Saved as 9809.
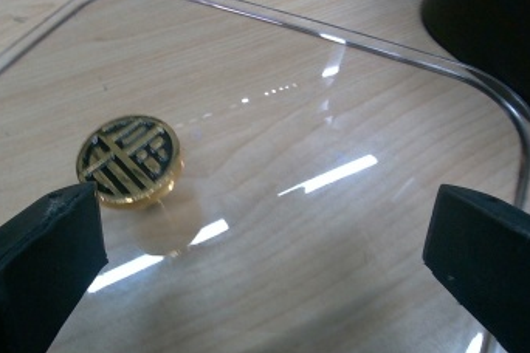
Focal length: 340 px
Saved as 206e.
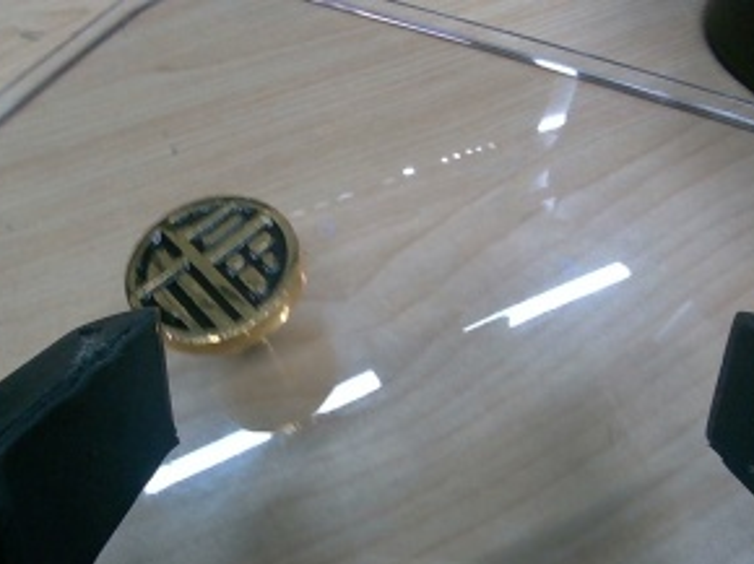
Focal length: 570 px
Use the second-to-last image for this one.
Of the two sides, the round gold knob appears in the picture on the left.
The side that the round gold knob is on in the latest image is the left.
